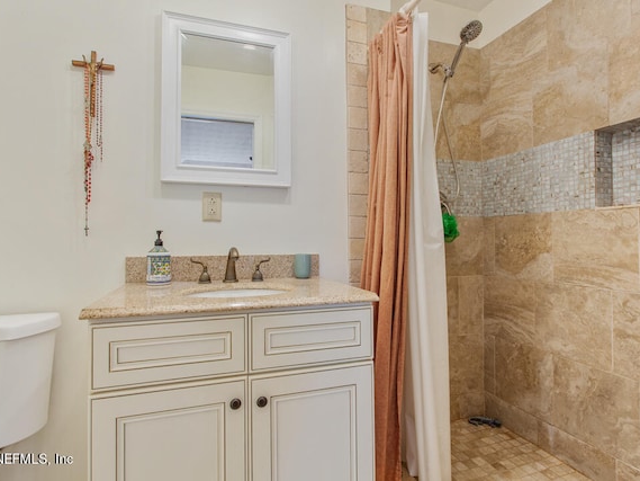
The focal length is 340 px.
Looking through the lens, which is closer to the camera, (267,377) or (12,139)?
(267,377)

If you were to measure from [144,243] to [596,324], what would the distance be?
74.4 inches

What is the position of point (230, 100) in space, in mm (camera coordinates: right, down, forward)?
(-392, -605, 1475)

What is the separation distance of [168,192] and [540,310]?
71.3 inches

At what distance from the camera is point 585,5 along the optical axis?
152 cm

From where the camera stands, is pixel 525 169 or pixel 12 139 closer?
pixel 12 139

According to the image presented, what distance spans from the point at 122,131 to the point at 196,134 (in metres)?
0.28

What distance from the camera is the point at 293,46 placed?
1589 millimetres

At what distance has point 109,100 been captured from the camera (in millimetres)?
1332

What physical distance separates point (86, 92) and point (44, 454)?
1.37 meters

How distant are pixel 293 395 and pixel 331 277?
0.70 metres

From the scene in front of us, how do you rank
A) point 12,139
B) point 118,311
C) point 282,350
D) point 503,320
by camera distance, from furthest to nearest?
point 503,320, point 12,139, point 282,350, point 118,311

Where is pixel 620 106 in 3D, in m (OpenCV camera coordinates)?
(1.18, -0.53, 1.40)

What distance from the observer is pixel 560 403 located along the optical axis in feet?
5.29

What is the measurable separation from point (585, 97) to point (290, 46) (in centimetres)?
130

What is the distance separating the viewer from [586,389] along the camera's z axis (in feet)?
4.94

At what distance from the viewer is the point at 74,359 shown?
4.19 feet

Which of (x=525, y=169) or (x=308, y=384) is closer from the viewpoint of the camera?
(x=308, y=384)

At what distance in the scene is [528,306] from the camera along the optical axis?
69.9 inches

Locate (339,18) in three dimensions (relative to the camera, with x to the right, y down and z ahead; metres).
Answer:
(0.09, -1.07, 1.67)

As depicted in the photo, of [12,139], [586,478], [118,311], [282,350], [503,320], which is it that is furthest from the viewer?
[503,320]

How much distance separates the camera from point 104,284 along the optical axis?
4.31 ft

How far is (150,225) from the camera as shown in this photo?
1376 millimetres
